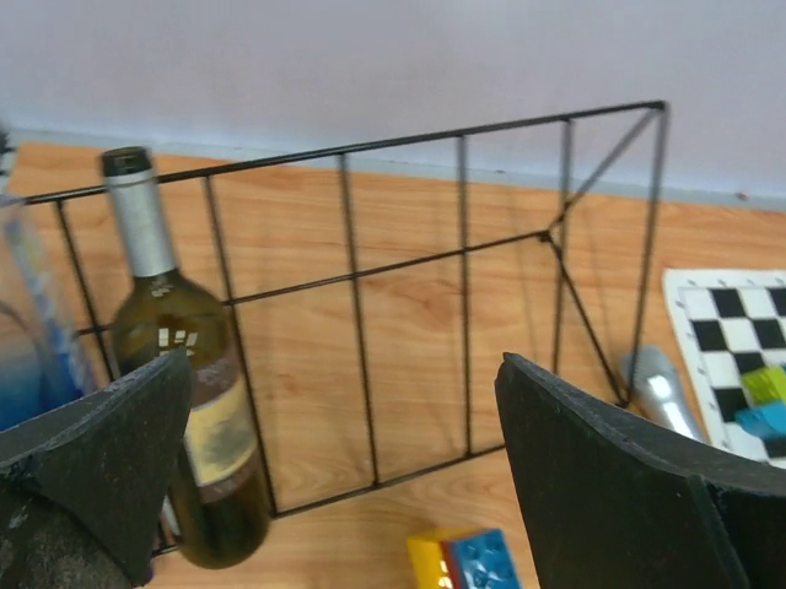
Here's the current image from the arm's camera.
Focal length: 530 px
From the tips of the fingers, how far forward along the approach axis is the silver microphone at pixel (658, 395)?
=> 15.8 centimetres
From the tips of the fingers, how far forward along the approach axis is the wine bottle at pixel (171, 315)?
=> 10.7 centimetres
For alignment with the silver microphone at pixel (658, 395), is a left correction of the hand required?
=> no
